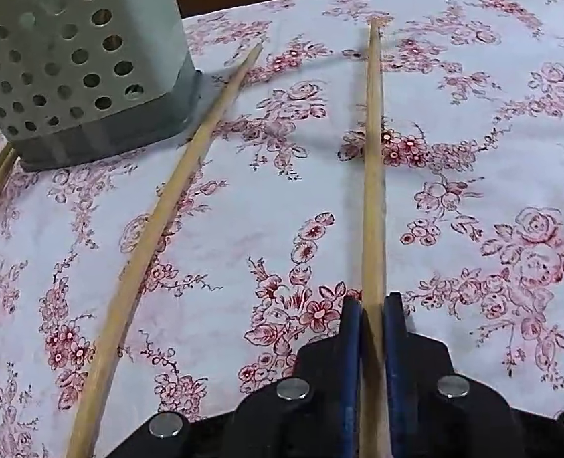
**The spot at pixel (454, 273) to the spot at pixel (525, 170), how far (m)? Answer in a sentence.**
The spot at pixel (454, 273) and the spot at pixel (525, 170) sit about 0.061 meters from each other.

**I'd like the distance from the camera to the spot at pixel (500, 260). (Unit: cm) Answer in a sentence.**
Looking through the camera, the spot at pixel (500, 260) is about 12.8 centimeters away.

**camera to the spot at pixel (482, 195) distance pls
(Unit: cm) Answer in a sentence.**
From the viewpoint of this photo, the spot at pixel (482, 195) is 14.6 centimeters away.

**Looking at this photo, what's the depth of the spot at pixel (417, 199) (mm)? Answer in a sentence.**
The spot at pixel (417, 199) appears at a camera distance of 151 millimeters.

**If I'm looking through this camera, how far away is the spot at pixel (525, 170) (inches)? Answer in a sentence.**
The distance from the camera to the spot at pixel (525, 170) is 5.8 inches.

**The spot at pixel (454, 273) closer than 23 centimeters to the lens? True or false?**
True

